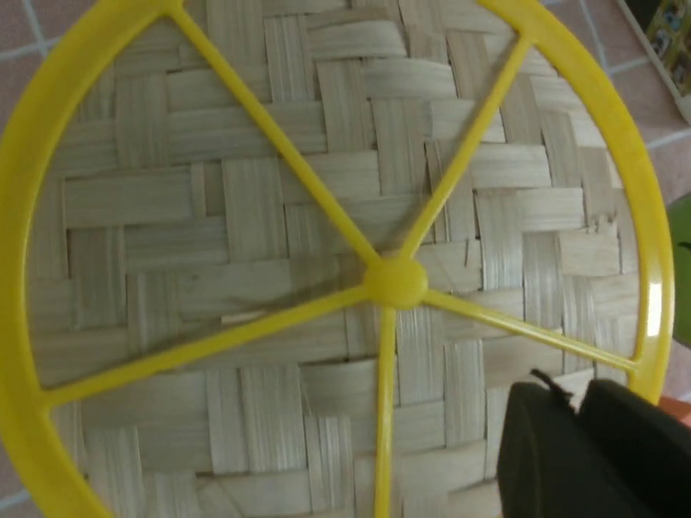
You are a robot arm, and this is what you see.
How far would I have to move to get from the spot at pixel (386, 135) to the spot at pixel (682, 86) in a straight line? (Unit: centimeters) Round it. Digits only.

19

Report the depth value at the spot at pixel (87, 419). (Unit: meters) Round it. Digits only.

0.18

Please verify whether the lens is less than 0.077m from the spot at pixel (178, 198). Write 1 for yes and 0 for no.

0

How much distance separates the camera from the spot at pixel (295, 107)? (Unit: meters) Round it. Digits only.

0.20

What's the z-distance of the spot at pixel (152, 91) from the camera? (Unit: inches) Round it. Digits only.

8

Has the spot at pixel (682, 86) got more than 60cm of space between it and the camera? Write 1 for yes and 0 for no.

0

